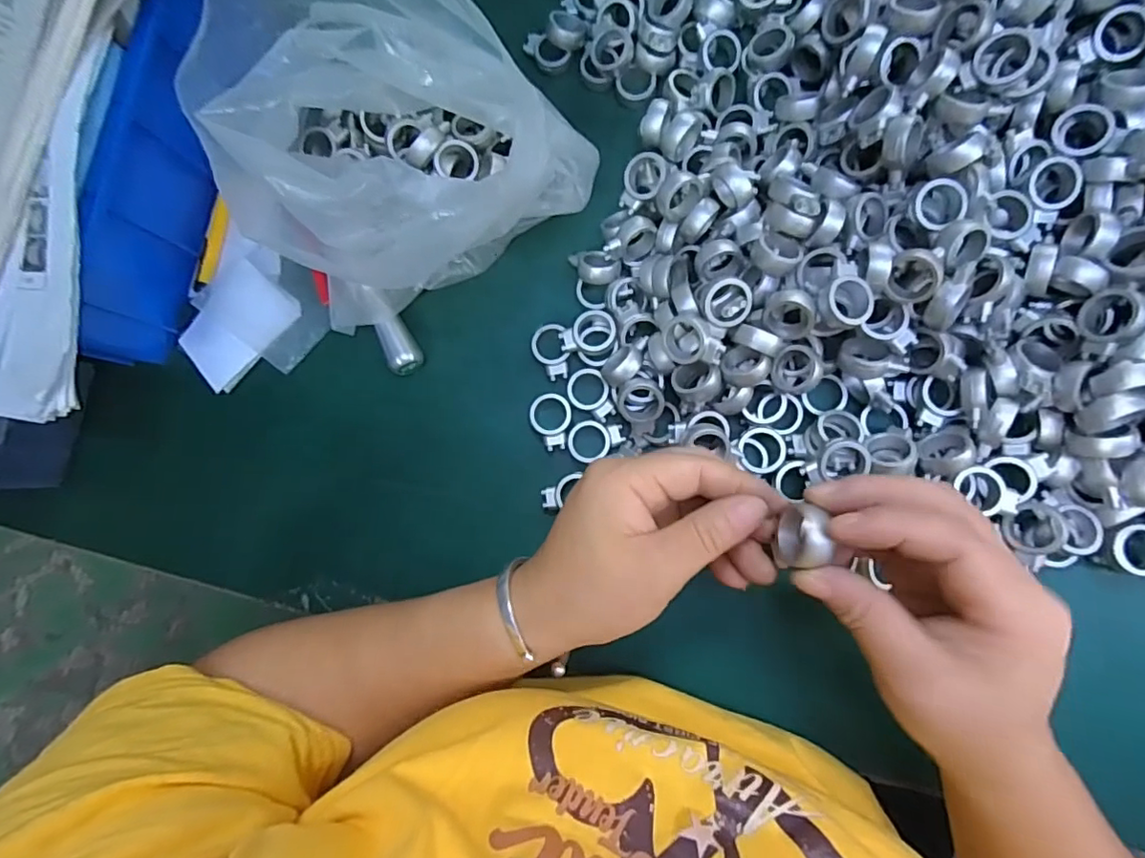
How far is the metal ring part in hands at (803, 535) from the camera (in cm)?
22.5
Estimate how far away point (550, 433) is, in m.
0.333
